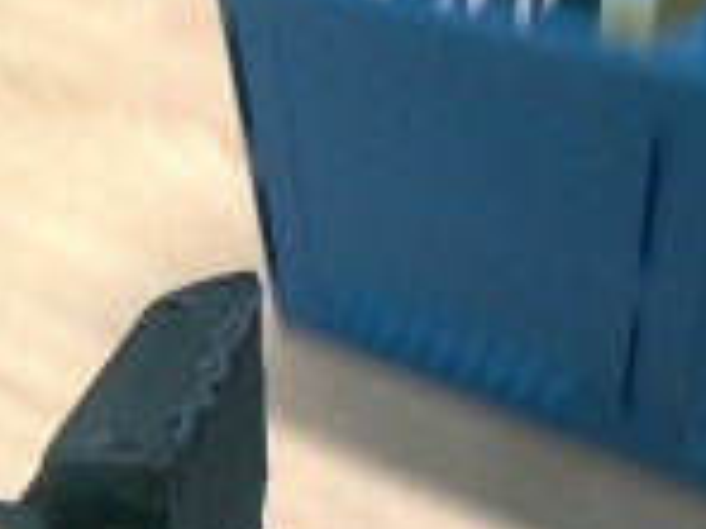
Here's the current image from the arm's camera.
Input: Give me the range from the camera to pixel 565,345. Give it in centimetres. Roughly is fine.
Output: 19
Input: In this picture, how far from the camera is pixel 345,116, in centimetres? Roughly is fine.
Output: 19
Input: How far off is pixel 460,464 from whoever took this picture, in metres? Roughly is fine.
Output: 0.20
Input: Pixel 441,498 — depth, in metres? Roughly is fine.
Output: 0.20
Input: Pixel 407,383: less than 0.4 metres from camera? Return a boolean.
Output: True
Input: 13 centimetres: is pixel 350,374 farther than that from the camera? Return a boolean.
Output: True
